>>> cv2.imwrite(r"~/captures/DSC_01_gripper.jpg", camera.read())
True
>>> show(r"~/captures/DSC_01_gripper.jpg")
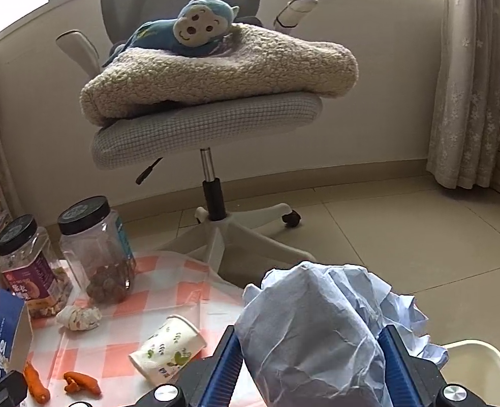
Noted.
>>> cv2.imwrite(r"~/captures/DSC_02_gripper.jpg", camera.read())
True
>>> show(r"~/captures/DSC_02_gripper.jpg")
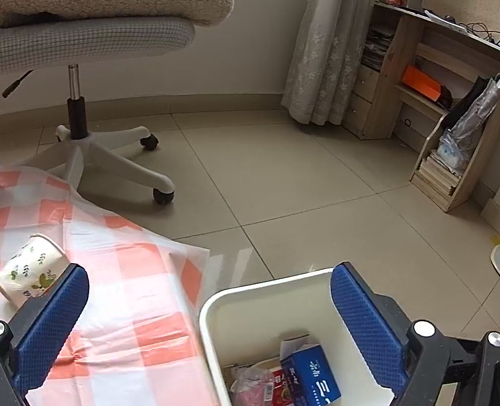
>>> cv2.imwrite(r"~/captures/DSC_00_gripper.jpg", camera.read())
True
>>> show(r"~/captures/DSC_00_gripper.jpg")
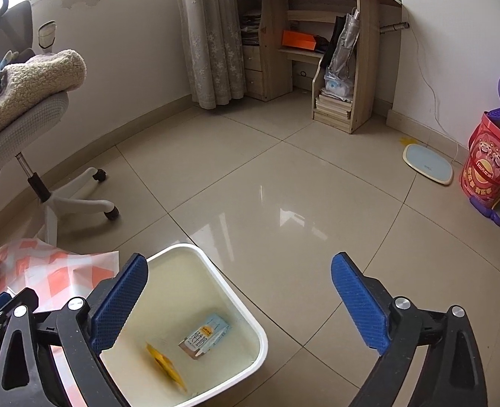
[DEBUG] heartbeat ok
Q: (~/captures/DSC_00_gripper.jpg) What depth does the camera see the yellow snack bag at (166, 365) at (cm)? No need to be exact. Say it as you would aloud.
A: thirty-two centimetres
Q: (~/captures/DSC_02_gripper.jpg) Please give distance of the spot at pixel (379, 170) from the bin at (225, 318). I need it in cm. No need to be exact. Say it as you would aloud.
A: one hundred thirteen centimetres
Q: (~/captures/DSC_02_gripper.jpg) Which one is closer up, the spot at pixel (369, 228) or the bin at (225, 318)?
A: the bin at (225, 318)
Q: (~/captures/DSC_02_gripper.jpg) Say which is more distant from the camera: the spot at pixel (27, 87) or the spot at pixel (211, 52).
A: the spot at pixel (211, 52)
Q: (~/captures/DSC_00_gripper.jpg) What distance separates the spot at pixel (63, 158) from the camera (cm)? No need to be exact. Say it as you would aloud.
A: ninety-eight centimetres
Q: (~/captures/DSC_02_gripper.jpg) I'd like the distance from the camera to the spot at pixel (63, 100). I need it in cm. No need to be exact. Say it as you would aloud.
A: one hundred four centimetres
